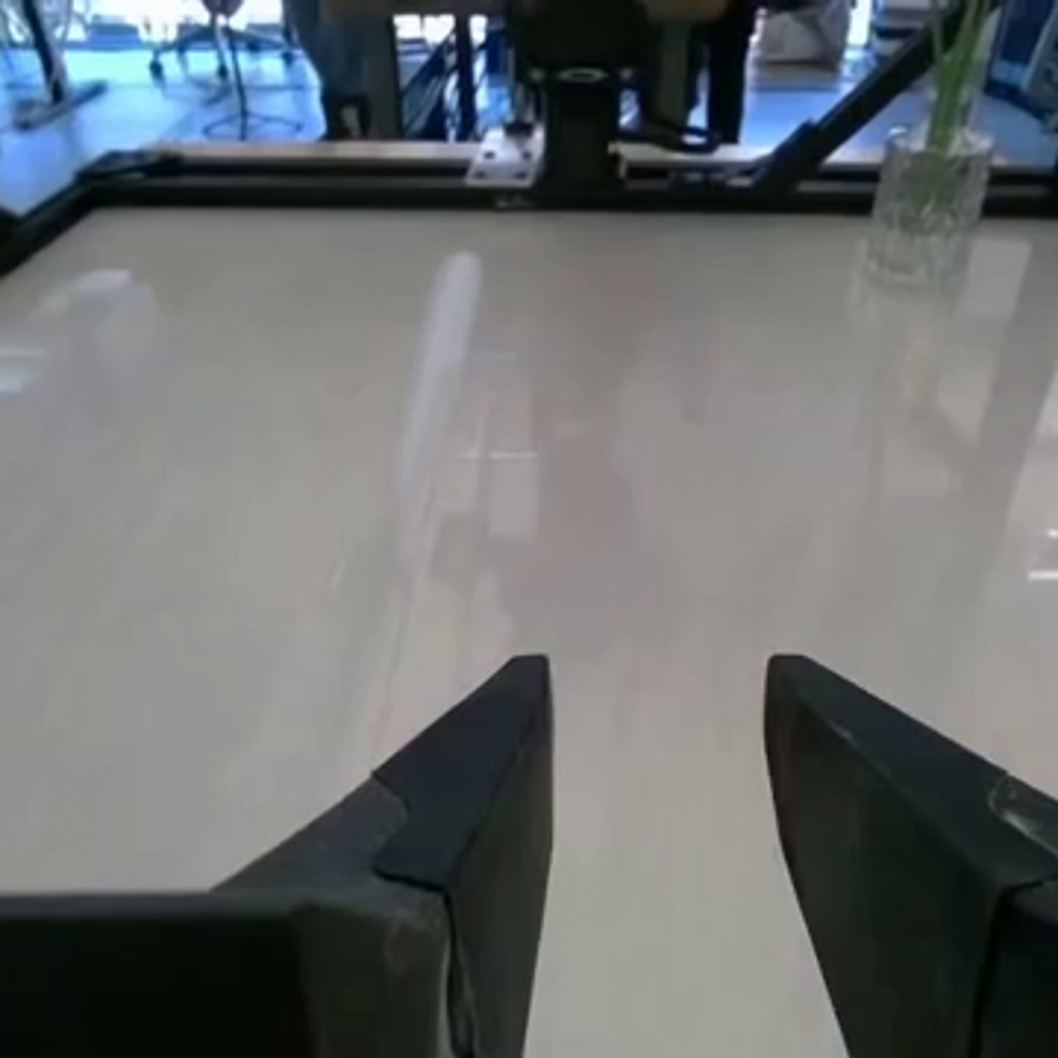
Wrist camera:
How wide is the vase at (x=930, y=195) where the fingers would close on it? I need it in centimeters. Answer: It's about 6.3 cm across.
